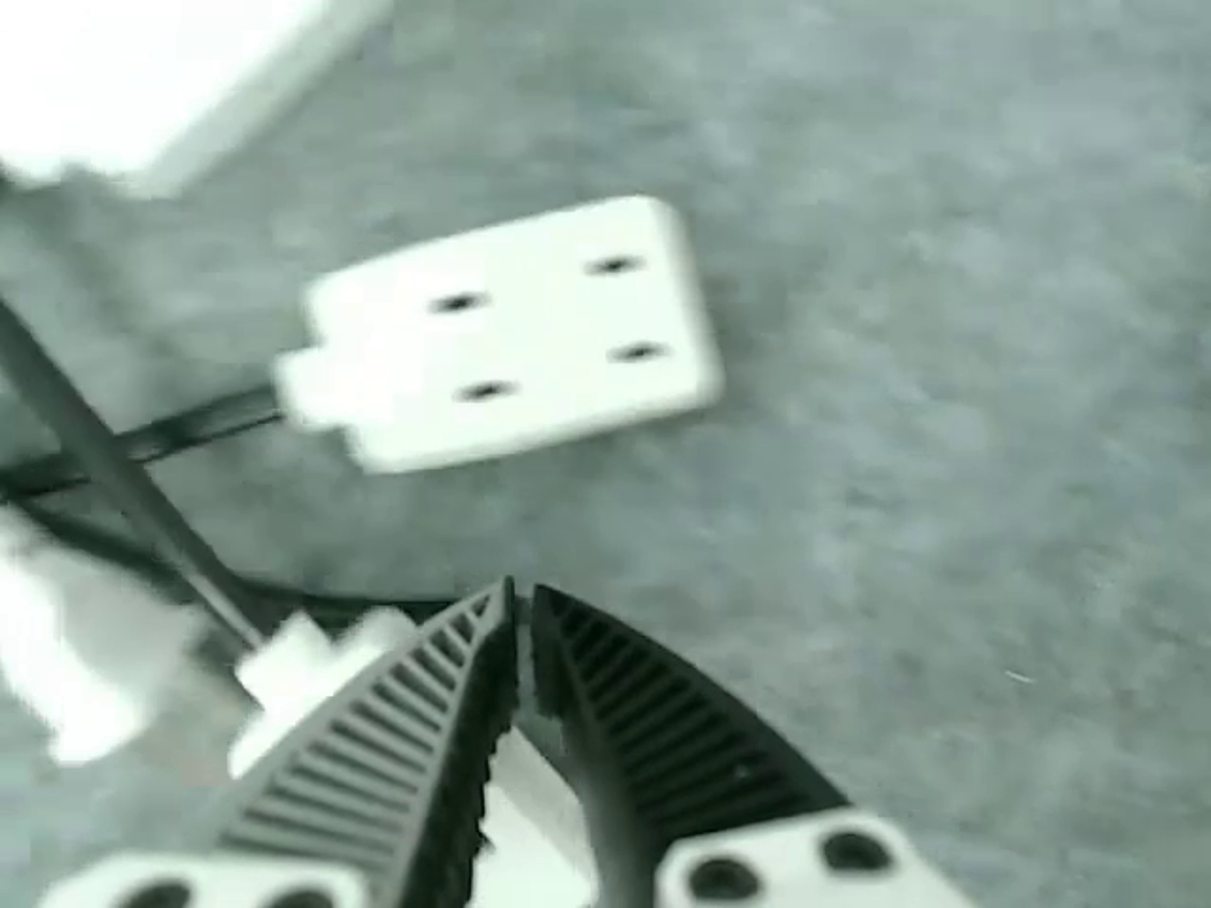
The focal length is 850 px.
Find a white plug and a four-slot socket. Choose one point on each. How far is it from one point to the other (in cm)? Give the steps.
White plug: pixel (305, 663), depth ≈ 12.5 cm
Four-slot socket: pixel (511, 331), depth ≈ 11.5 cm
Offset in the image plane ≈ 5.7 cm
Depth offset = 12.5 − 11.5 = 1.0 cm
Total distance = √(offset in the image plane² + depth offset²) = √(5.7² + 1.0²) = 5.8 cm
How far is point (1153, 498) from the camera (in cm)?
15.6
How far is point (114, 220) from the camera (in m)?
0.124
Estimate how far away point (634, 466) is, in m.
0.139
